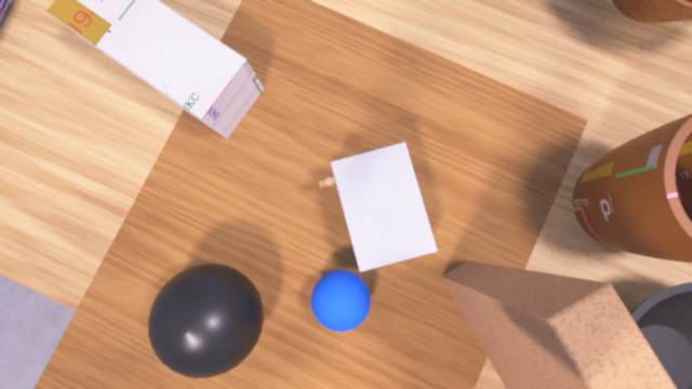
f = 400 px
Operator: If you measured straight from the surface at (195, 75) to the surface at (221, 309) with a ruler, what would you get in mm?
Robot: Approx. 148 mm
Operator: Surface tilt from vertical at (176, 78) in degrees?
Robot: Approx. 90 degrees
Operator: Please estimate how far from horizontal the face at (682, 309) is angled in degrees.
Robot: Approx. 53 degrees
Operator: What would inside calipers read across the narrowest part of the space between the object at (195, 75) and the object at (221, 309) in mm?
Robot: Approx. 92 mm
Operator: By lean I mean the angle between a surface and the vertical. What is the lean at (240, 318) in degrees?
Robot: Approx. 38 degrees
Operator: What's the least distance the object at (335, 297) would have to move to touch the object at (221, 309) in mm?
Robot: Approx. 31 mm
